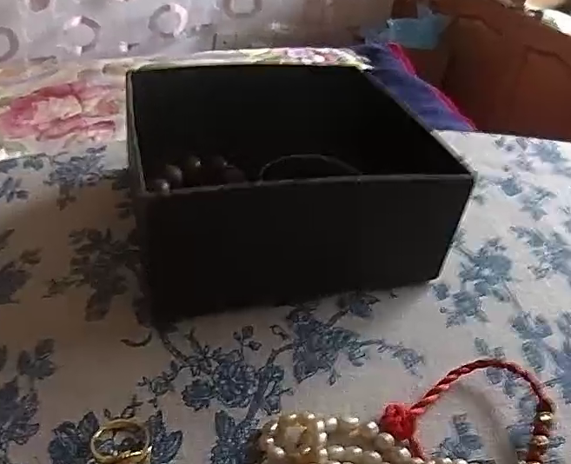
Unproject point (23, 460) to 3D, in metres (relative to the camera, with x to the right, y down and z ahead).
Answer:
(-0.087, 0.067, 0.146)

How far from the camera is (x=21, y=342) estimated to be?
18.5 centimetres

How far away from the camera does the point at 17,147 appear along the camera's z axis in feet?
2.994

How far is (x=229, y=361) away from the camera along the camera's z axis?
18.8 centimetres

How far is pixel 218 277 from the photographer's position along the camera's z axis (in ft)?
0.637

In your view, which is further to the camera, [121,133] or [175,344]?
[121,133]

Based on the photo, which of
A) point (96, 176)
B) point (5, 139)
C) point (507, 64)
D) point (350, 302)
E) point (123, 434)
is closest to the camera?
point (123, 434)

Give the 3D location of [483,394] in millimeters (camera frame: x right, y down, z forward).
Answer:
(75, 60, 185)

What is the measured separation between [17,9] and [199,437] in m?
2.034

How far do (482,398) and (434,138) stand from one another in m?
0.113

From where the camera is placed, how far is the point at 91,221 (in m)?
0.249

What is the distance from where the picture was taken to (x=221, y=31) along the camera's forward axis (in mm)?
2056

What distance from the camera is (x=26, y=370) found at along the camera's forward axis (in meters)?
0.175

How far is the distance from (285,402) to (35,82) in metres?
1.240

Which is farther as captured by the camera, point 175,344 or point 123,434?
point 175,344

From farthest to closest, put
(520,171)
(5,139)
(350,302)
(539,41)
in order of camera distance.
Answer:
(539,41), (5,139), (520,171), (350,302)

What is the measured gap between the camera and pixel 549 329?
21.9cm

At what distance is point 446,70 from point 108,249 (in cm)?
190.0

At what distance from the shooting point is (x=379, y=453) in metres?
0.156

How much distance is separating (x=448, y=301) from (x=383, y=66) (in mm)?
1283

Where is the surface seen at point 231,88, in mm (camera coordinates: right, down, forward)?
(-30, -77, 278)

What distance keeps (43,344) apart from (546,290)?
22.9cm

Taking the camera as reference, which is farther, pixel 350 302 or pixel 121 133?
pixel 121 133
